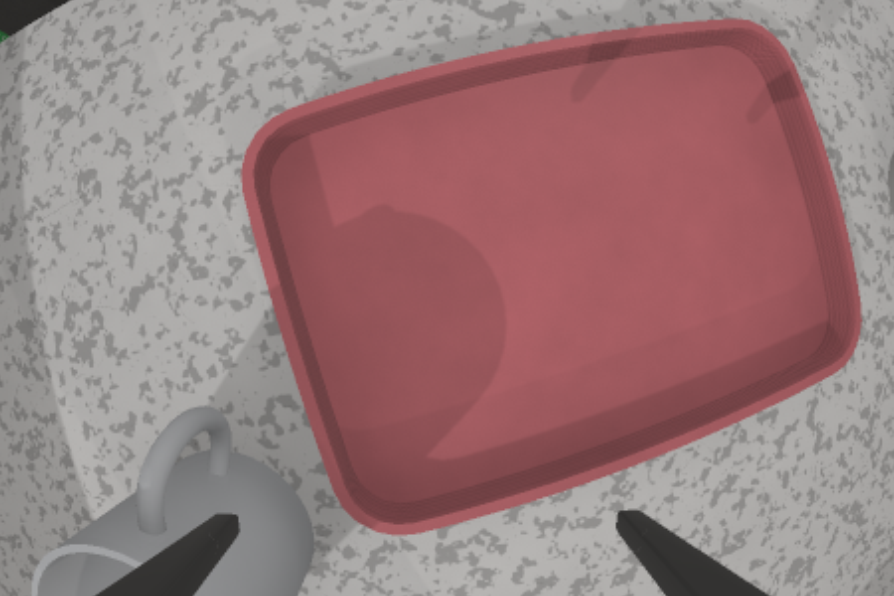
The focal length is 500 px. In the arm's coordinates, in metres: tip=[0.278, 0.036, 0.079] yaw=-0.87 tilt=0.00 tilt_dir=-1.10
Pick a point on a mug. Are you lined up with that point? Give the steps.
Mug: pixel (233, 589)
Where the gripper would land: (426, 403)
Offset right in the image ~ -0.065 m
Offset up in the image ~ -0.047 m
Image right, in the arm's axes = (cos(yaw), sin(yaw)) = (cos(-0.87), sin(-0.87)) = (0.645, -0.764)
Image up, in the arm's axes = (-sin(yaw), cos(yaw)) = (0.764, 0.645)
Move = offset right * image right + offset up * image up = -0.065 * (0.645, -0.764) + (-0.047) * (0.764, 0.645) = (-0.078, 0.019) m
Target = tip + move = (0.278, 0.036) + (-0.078, 0.019) = (0.200, 0.055) m
Length of the move = sqrt((-0.078)**2 + 0.019**2) = 0.080 m
Lined up (within 0.02 m)? 0.080 >= 0.02, so no
